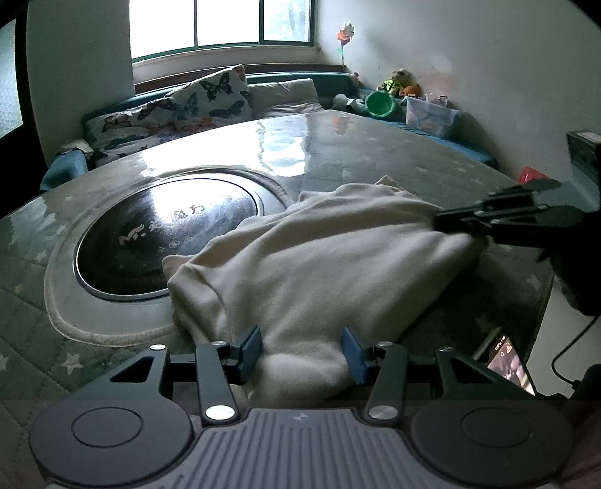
How much distance separates the camera from pixel column 498, row 187? I need it in cm. No need to be exact.

40 cm

From where the camera stands, is pixel column 286, row 338 or pixel column 189, row 88 closer?

pixel column 286, row 338

does pixel column 407, row 67 exceed 400 cm in distance from the camera

no

